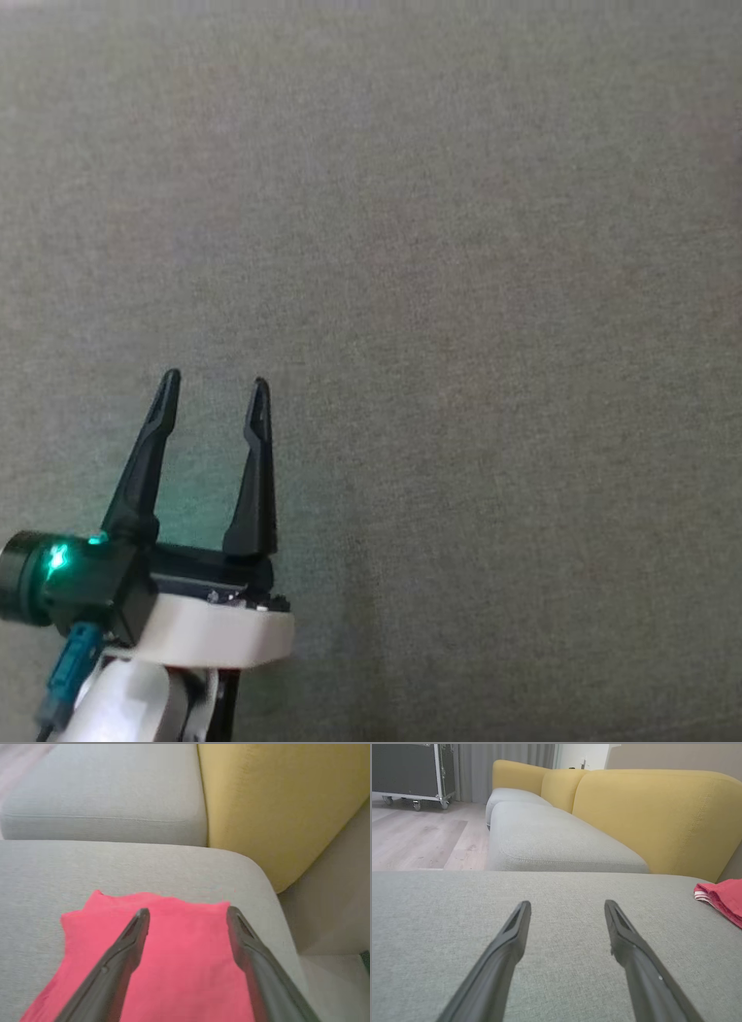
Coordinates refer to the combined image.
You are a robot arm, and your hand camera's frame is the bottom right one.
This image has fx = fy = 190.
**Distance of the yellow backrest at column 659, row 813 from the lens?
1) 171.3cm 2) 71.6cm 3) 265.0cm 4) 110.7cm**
2

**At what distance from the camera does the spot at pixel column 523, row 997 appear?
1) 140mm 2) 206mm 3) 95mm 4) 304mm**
1

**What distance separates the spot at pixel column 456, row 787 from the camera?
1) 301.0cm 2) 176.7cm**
1

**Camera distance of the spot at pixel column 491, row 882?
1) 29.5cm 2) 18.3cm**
1

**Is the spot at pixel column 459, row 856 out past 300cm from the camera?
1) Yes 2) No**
2

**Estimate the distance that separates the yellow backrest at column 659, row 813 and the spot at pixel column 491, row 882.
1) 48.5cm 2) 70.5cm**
2

